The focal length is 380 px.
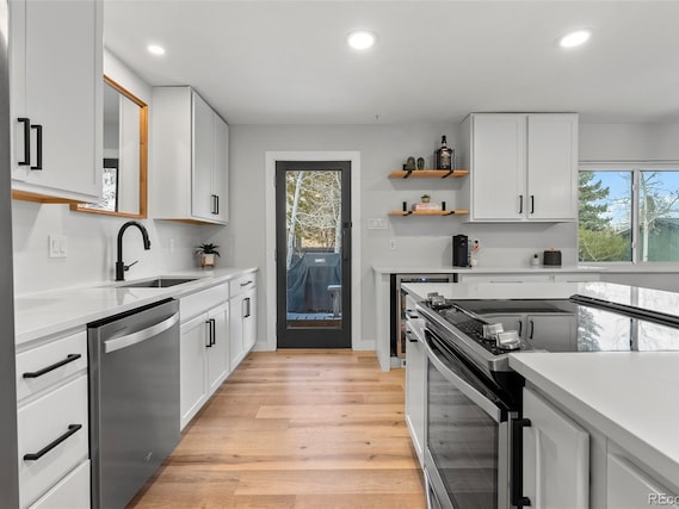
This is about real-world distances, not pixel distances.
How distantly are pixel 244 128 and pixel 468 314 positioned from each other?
345 centimetres

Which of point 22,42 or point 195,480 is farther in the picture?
point 195,480

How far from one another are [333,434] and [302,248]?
6.98 ft

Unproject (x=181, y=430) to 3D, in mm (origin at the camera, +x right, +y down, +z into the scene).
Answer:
(-898, 1007, 2176)

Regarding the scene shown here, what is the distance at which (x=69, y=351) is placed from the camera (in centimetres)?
121

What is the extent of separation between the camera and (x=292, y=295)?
13.2 feet

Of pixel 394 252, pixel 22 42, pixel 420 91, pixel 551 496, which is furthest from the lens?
pixel 394 252

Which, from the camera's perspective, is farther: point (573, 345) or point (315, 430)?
point (315, 430)

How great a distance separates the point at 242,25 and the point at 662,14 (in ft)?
7.69

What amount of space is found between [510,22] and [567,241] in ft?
8.60

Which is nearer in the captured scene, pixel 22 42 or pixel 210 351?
pixel 22 42

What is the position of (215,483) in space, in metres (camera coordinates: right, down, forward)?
(-0.59, 1.09, 1.81)

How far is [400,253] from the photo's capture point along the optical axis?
3.99 m

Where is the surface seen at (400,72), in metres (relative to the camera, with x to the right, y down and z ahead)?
(0.44, -1.33, 2.75)

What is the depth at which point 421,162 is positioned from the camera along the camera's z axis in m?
3.76

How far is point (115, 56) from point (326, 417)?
107 inches

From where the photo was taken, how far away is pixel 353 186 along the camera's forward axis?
3940 millimetres

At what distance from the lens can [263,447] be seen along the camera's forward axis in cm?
212

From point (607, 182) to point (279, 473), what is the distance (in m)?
4.25

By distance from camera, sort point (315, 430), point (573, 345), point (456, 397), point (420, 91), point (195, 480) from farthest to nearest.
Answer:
point (420, 91), point (315, 430), point (195, 480), point (456, 397), point (573, 345)

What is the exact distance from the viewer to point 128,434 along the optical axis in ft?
4.93

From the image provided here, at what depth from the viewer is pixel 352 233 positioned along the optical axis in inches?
156

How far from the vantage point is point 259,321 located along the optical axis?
3974mm
